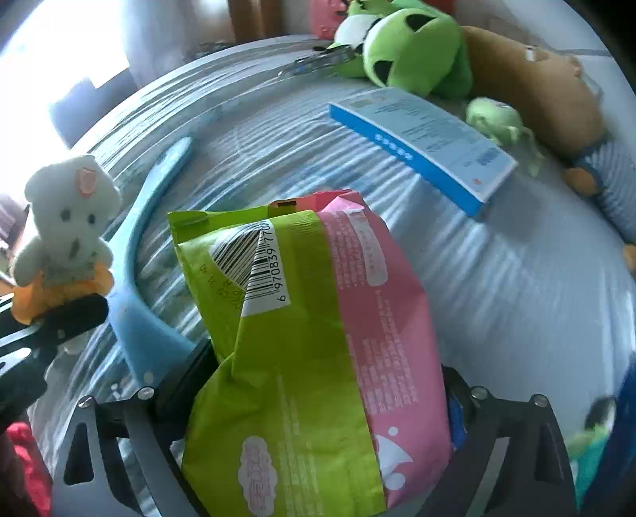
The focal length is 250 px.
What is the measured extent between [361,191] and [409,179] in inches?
1.81

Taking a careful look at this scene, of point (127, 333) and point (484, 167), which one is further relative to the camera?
point (484, 167)

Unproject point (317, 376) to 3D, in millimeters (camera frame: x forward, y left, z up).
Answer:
(76, -2, -35)

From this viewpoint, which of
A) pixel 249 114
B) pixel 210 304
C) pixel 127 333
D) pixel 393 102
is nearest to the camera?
pixel 210 304

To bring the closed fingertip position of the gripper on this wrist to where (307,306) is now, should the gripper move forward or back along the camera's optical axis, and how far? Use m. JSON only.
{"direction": "back", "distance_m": 0.047}

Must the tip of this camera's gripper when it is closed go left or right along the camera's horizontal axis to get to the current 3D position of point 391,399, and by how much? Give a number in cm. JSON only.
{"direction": "right", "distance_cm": 2.4}

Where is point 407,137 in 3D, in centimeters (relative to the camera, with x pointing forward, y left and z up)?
(18.5, -8.4, 12.0)

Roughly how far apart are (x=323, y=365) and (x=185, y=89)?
500 millimetres

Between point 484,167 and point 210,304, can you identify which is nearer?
point 210,304

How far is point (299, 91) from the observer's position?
0.886 feet

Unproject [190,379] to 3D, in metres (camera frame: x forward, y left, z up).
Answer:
(0.075, 0.045, -0.039)

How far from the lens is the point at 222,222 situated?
0.104m

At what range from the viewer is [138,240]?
163mm

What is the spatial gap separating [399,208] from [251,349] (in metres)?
0.148

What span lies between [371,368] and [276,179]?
0.167m

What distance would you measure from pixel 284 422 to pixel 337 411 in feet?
0.058

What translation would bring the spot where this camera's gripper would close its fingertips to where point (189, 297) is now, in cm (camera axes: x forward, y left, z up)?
(1.6, 8.2, 1.9)

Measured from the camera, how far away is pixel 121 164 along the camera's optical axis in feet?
0.714

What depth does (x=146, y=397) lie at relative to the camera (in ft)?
0.204

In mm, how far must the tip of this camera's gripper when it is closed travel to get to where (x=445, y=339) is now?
80

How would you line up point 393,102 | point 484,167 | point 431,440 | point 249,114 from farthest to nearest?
point 249,114 > point 393,102 > point 484,167 > point 431,440

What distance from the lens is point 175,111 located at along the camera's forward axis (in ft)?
0.893

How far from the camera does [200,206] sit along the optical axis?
185mm

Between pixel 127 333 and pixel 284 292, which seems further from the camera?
pixel 127 333

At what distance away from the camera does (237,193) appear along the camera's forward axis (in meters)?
0.189

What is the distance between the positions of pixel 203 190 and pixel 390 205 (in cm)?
15.8

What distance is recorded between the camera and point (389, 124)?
0.194 meters
